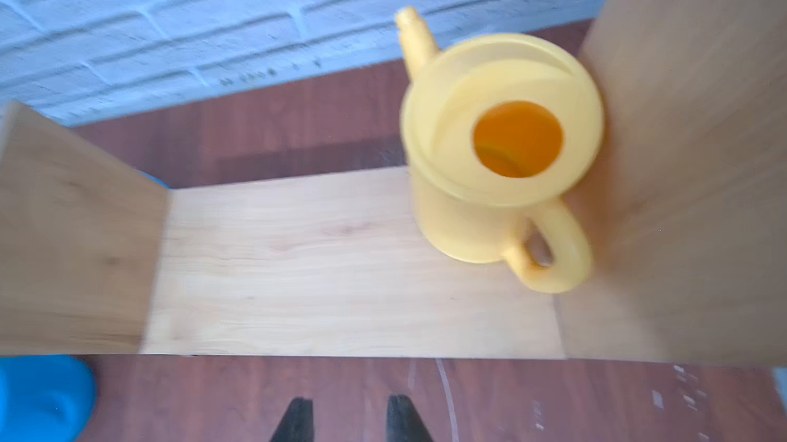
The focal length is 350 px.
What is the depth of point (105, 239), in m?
0.29
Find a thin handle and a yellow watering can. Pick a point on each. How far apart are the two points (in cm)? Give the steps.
Thin handle: pixel (553, 279), depth ≈ 19.2 cm
Yellow watering can: pixel (501, 105), depth ≈ 17.9 cm
Gap in the image plane ≈ 9.2 cm
Depth gap = 19.2 − 17.9 = 1.3 cm
Straight-line distance = √(gap in the image plane² + depth gap²) = √(9.2² + 1.3²) = 9.3 cm
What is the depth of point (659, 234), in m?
0.14
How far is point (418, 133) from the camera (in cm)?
18.3
